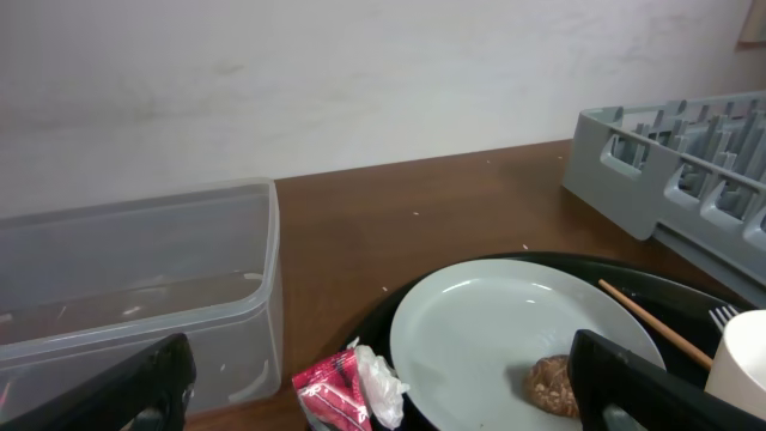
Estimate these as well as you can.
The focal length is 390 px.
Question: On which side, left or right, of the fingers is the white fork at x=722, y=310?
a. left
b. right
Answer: b

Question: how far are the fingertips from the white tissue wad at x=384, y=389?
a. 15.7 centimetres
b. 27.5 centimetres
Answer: a

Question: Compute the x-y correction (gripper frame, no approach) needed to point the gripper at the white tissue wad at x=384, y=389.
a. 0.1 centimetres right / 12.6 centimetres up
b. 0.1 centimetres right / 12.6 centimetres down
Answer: b

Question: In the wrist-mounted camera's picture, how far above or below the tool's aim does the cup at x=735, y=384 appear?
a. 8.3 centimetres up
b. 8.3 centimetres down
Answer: b

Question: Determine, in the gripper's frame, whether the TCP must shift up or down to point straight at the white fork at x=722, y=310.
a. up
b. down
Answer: b

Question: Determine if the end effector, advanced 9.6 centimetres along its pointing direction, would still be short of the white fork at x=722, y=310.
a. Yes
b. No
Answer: a

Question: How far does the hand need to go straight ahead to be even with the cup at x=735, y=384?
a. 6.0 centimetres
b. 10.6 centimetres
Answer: a

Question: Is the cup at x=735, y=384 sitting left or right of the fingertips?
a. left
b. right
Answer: b

